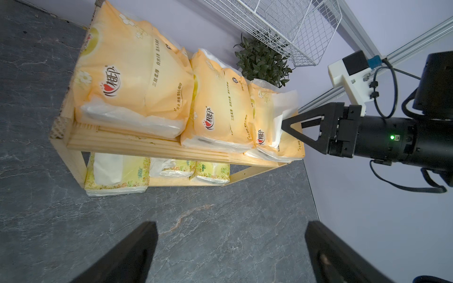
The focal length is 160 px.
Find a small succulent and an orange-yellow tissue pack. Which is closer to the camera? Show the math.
Small succulent: at (262, 63), depth ≈ 44.0 cm
Orange-yellow tissue pack: at (131, 89), depth ≈ 15.1 cm
Depths: 15.1 < 44.0
Closer to the camera: orange-yellow tissue pack
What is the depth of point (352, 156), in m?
0.20
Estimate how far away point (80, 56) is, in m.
0.14
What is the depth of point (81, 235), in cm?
27.0
